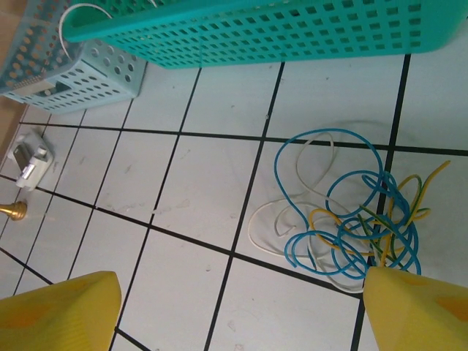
**Question:** How much left-right adjustment before the fingers are lined up with the light blue basket at (103,74)?
A. right by 14.5 cm
B. left by 14.5 cm
**Answer:** B

**Question:** Give the end-effector-frame move to the teal basket at (179,33), all three parts.
A. left by 4.7 cm, down by 7.4 cm, forward by 19.1 cm
B. right by 4.7 cm, down by 7.4 cm, forward by 19.1 cm
C. left by 4.7 cm, up by 7.4 cm, forward by 19.1 cm
D. right by 4.7 cm, up by 7.4 cm, forward by 19.1 cm
**Answer:** C

**Question:** Still short of the light blue basket at (103,74) after the jaws advance 20 cm straight ahead?
A. Yes
B. No
**Answer:** A

